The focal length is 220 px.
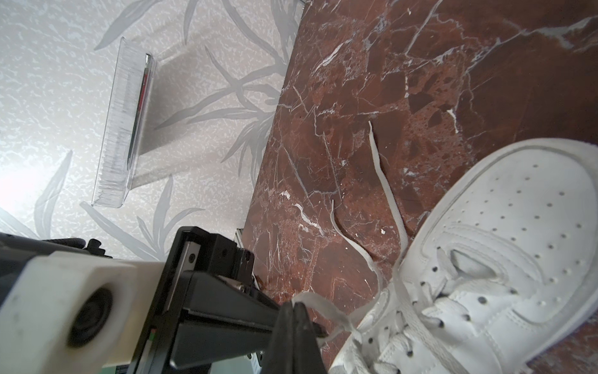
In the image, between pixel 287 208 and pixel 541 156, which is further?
pixel 287 208

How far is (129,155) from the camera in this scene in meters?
0.488

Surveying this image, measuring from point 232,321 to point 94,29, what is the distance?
2.295 ft

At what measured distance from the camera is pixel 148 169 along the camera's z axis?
0.612 m

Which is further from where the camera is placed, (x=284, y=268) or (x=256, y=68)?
(x=256, y=68)

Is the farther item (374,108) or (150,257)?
(150,257)

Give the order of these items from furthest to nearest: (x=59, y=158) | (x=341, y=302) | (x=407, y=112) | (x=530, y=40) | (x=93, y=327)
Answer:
(x=59, y=158), (x=341, y=302), (x=407, y=112), (x=530, y=40), (x=93, y=327)

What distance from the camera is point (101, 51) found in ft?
1.628

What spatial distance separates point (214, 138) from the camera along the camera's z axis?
663mm

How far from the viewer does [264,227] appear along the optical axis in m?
0.574

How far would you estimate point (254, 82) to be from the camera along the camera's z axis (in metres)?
0.664

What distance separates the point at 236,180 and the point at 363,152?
1.698ft

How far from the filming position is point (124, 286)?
0.087m

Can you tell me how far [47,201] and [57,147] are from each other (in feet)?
0.455

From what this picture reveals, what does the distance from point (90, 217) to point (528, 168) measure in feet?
2.820

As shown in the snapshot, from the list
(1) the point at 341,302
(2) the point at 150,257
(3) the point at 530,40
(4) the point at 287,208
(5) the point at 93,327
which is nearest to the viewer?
(5) the point at 93,327

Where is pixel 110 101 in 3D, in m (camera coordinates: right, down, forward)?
(-0.395, -0.168, 0.438)

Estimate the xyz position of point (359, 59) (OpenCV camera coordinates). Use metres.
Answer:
(0.099, -0.196, 0.362)

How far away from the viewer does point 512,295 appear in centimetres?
11.6

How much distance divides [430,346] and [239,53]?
71.3cm

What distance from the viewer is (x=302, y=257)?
40.4 cm

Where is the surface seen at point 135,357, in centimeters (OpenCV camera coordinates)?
(-9.2, 9.0, 11.7)

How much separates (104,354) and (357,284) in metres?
0.262
